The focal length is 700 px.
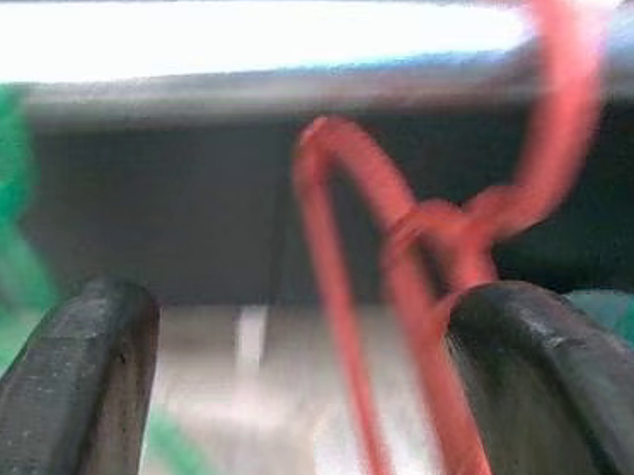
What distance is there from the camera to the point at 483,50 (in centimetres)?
13.8

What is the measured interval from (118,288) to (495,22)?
0.094 metres

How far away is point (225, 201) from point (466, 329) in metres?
0.681

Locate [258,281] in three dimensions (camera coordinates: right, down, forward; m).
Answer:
(-0.073, 0.056, 0.855)

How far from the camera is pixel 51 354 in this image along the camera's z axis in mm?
67

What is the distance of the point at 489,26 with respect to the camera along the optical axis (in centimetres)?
13.9

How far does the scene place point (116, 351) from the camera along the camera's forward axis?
7.0 centimetres

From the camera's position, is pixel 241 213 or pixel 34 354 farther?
pixel 241 213

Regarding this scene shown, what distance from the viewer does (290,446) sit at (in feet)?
3.340

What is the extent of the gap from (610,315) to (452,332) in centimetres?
86.9

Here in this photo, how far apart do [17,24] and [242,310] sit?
2.554 feet

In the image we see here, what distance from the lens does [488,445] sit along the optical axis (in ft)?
0.307

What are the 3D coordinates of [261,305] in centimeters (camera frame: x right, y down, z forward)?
(-7.1, 8.8, 88.3)

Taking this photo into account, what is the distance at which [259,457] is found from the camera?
39.37 inches

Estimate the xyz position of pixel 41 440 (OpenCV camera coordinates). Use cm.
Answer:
(-2.4, 1.8, 5.9)

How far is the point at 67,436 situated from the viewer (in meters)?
0.060

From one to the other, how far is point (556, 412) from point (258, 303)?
32.16 inches

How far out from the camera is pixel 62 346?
0.068 m

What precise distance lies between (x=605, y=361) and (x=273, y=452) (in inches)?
38.87
